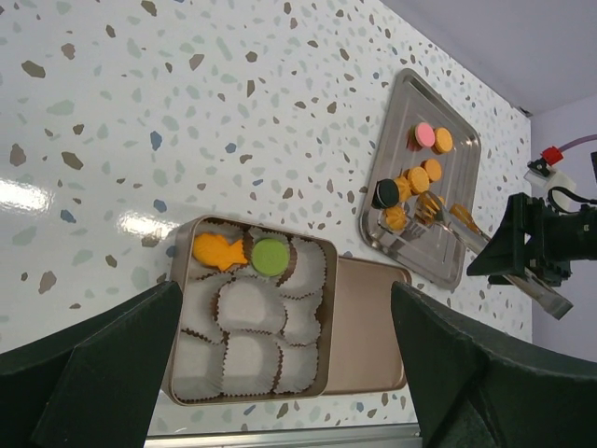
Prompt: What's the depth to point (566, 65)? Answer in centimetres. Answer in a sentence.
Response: The estimated depth of point (566, 65) from the camera is 77.7 centimetres.

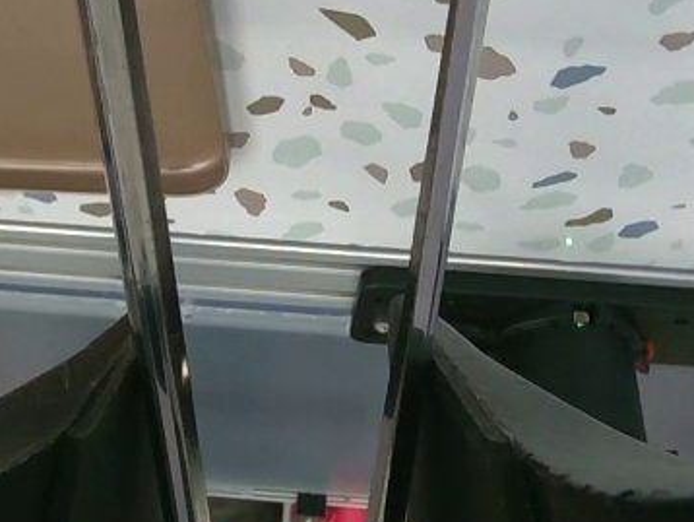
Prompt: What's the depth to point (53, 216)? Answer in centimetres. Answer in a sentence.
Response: The estimated depth of point (53, 216) from the camera is 32.3 centimetres.

